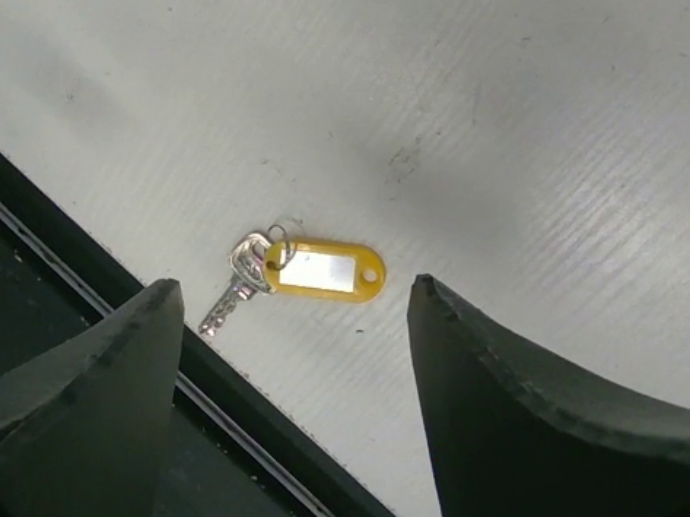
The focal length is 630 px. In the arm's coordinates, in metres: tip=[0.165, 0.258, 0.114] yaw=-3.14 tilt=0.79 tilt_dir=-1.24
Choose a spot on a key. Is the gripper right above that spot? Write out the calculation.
Key: at (250, 282)
Spot straight below the gripper: (376, 226)
Offset right in the picture ≈ -0.052 m
Offset up in the picture ≈ -0.026 m
Picture right, in the arm's axes = (cos(yaw), sin(yaw)) = (cos(-3.14), sin(-3.14)) = (-1.000, -0.002)
Picture up, in the arm's axes = (-sin(yaw), cos(yaw)) = (0.002, -1.000)
Move = offset right · picture right + offset up · picture up = -0.052 · (-1.000, -0.002) + (-0.026) · (0.002, -1.000) = (0.052, 0.026) m
Goal = tip + move = (0.165, 0.258) + (0.052, 0.026) = (0.217, 0.284) m
Distance to move = √(0.052² + 0.026²) = 0.058 m
Lined up (within 0.02 m)? 0.058 ≥ 0.02, so no
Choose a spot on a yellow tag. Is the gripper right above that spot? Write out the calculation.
Yellow tag: at (331, 270)
Spot straight below the gripper: (376, 226)
Offset right in the picture ≈ -0.017 m
Offset up in the picture ≈ -0.018 m
Picture right, in the arm's axes = (cos(yaw), sin(yaw)) = (cos(-3.14), sin(-3.14)) = (-1.000, -0.002)
Picture up, in the arm's axes = (-sin(yaw), cos(yaw)) = (0.002, -1.000)
Move = offset right · picture right + offset up · picture up = -0.017 · (-1.000, -0.002) + (-0.018) · (0.002, -1.000) = (0.017, 0.018) m
Goal = tip + move = (0.165, 0.258) + (0.017, 0.018) = (0.182, 0.276) m
Distance to move = √(0.017² + 0.018²) = 0.025 m
Lined up (within 0.02 m)? 0.025 ≥ 0.02, so no
